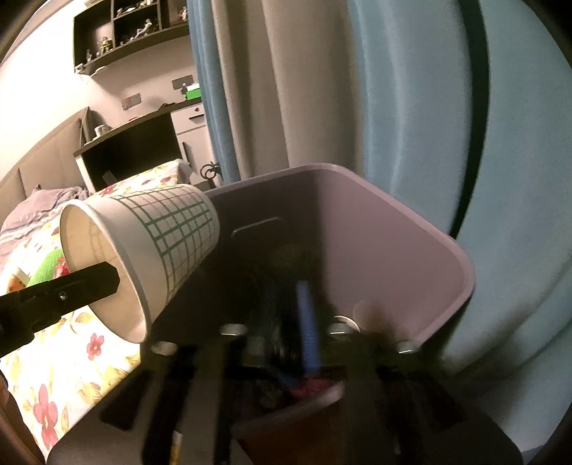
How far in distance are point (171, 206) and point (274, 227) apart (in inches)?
8.12

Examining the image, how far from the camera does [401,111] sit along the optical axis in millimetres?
147

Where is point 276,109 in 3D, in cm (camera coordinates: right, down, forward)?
(-1.3, -19.8, 31.1)

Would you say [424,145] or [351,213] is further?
[351,213]

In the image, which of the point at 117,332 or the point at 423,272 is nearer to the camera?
the point at 117,332

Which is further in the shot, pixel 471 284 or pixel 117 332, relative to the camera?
pixel 471 284

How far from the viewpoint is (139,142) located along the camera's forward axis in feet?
3.746

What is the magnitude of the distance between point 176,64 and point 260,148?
1678mm

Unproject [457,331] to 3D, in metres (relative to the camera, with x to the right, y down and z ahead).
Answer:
(0.139, 0.078, 0.124)

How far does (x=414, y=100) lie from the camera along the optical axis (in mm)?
127

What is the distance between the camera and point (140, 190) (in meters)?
0.406

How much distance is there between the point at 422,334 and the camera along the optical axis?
0.093m

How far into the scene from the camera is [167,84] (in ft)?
4.223

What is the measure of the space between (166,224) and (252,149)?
332 mm

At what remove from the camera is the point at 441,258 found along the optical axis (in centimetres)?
14.8

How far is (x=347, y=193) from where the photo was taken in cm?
25.2

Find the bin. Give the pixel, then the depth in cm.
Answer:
[411,250], 18.0 cm

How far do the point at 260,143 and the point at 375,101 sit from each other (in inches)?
9.11
